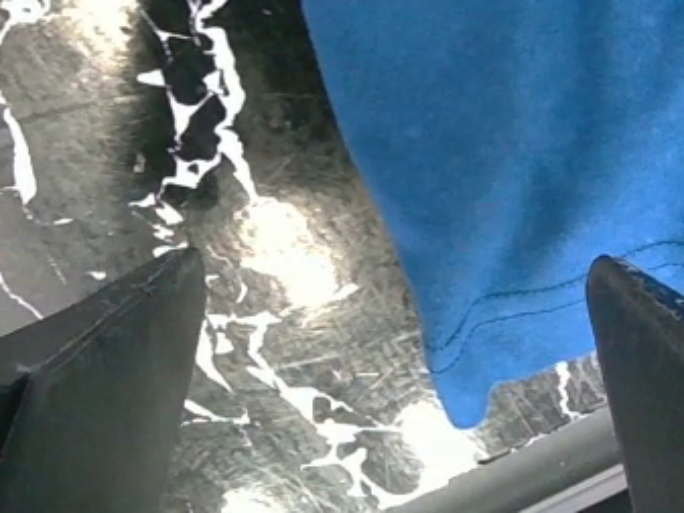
Between the point at [565, 179] and the point at [212, 457], the nearer to the camera turns out to be the point at [565, 179].
Going straight from the point at [668, 248] to the point at [366, 370] covers 3 inches.
The distance between the lens and the point at [498, 256] is 7 inches.
Ranking the point at [668, 248] and the point at [561, 404] by depth, the farther comes out as the point at [561, 404].
Relative to the camera, the point at [591, 339] sits at a depth of 7 inches.
The scene depth at the point at [366, 370] is 7 inches.
